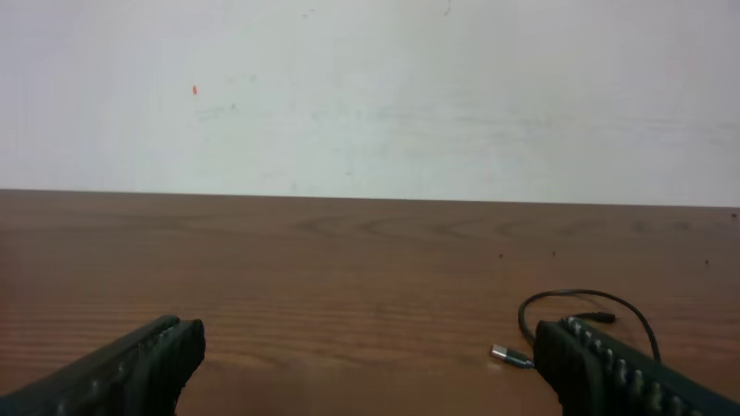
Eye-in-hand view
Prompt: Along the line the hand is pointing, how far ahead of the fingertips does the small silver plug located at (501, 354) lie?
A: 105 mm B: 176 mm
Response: B: 176 mm

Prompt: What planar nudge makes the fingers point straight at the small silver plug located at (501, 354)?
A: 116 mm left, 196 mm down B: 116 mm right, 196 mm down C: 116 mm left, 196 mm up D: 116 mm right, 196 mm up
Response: B: 116 mm right, 196 mm down

